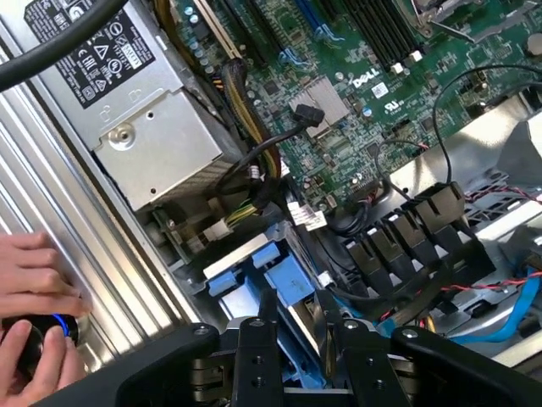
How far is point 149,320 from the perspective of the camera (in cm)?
37.7

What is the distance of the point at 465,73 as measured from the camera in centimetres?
30.9

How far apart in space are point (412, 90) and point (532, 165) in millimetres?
126

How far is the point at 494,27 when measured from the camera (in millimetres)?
296

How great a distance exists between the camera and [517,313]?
0.649ft

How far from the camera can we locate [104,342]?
0.381 m

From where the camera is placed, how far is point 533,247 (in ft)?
0.679

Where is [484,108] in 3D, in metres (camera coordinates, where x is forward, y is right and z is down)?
(0.309, 0.201, -0.092)

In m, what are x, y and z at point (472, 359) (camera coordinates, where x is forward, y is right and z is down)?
(0.089, 0.055, 0.041)

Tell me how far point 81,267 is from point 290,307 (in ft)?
0.921

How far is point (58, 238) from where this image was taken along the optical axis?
372 mm

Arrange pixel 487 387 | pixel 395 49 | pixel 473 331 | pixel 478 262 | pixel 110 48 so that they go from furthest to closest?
pixel 395 49
pixel 478 262
pixel 473 331
pixel 110 48
pixel 487 387

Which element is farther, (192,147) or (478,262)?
(478,262)

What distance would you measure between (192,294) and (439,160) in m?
0.278

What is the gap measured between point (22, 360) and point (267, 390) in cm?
35.4

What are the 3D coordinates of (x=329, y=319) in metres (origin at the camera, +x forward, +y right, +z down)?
(0.122, 0.022, 0.041)

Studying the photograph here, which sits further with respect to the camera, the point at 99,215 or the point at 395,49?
the point at 99,215

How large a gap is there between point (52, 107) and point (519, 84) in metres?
0.392

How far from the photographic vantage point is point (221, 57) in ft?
1.073

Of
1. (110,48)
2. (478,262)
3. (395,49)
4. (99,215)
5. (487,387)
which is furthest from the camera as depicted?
(99,215)

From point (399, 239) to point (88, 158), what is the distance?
226 mm

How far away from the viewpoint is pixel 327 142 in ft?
1.095

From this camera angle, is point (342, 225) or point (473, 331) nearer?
point (473, 331)
